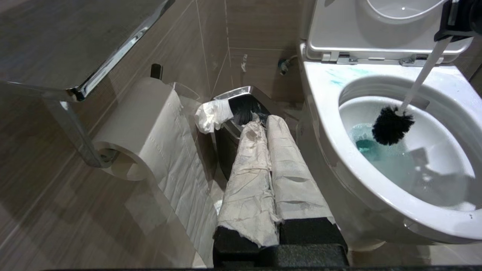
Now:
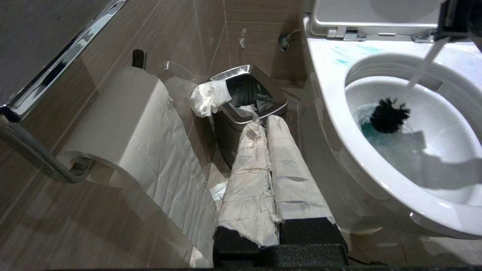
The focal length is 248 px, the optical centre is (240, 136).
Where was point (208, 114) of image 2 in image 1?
[211, 131]
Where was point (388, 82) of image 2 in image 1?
[380, 101]
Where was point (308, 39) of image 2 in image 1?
[305, 62]
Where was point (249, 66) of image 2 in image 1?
[250, 87]
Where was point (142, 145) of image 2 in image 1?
[158, 142]
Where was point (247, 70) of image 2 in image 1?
[248, 91]
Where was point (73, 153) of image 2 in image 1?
[102, 144]
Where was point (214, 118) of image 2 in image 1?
[217, 136]
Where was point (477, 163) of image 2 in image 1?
[465, 175]
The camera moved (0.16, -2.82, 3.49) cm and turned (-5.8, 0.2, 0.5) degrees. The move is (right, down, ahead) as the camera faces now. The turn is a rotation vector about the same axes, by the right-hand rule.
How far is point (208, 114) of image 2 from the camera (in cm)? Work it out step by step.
Same point in image 1: (211, 131)
Lens distortion: small
Without the rotation = (211, 131) rotated by (5.8, -0.2, -0.5) degrees = (210, 106)
Parallax in y = 106 − 114 = -8 px, too small to triangulate
Estimated depth ≈ 68.0 cm
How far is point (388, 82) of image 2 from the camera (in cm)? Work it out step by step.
Same point in image 1: (380, 101)
Lens distortion: small
Without the rotation = (380, 101) rotated by (5.8, -0.2, -0.5) degrees = (381, 74)
Parallax in y = 74 − 82 = -8 px, too small to triangulate
Estimated depth ≈ 64.8 cm
